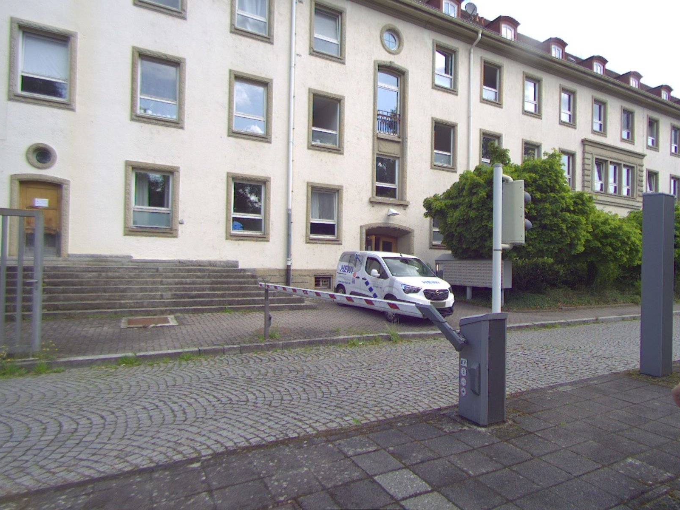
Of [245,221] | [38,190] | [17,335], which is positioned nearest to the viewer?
[17,335]

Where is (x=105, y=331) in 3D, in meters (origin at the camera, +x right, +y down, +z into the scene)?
(-4.57, 1.45, 8.53)

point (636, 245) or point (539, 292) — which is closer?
point (636, 245)

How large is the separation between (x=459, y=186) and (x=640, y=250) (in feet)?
33.5

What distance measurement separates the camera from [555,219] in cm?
1315

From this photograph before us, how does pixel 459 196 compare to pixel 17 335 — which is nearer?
pixel 17 335

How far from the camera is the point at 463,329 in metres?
10.4

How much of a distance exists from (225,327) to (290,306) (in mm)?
3174

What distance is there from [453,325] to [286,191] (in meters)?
8.20

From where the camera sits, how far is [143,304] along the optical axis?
1076 cm

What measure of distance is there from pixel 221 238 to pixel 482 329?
30.1 ft

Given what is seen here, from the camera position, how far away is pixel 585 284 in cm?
1687

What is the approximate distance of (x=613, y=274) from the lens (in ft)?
74.4

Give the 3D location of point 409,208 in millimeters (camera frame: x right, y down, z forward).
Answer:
(3103, -1971, 18268)

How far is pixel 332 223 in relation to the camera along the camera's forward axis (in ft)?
54.8

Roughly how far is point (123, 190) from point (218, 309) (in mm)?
5311

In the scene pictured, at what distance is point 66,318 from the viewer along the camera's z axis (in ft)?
31.6

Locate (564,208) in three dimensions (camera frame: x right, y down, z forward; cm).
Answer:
(780, -156, 1403)

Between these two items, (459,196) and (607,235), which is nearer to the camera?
(459,196)

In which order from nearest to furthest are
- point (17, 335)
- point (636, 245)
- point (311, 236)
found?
point (636, 245)
point (17, 335)
point (311, 236)

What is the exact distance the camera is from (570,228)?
525 inches

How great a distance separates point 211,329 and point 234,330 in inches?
18.6

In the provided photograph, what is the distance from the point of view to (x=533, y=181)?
43.7 ft
